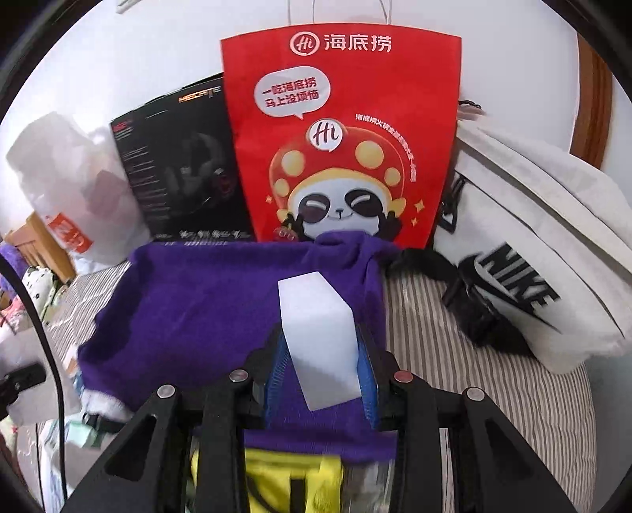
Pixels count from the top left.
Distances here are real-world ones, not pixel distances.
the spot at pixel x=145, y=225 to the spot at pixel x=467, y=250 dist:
49.0 cm
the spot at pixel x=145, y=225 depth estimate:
34.6 cm
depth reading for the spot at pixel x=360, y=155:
22.1 cm
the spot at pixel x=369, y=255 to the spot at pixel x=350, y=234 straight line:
3.2 cm
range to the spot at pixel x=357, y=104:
18.9 cm
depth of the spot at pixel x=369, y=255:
24.6 cm
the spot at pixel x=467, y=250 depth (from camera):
23.0 cm
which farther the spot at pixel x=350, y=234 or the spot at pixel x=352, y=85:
the spot at pixel x=350, y=234
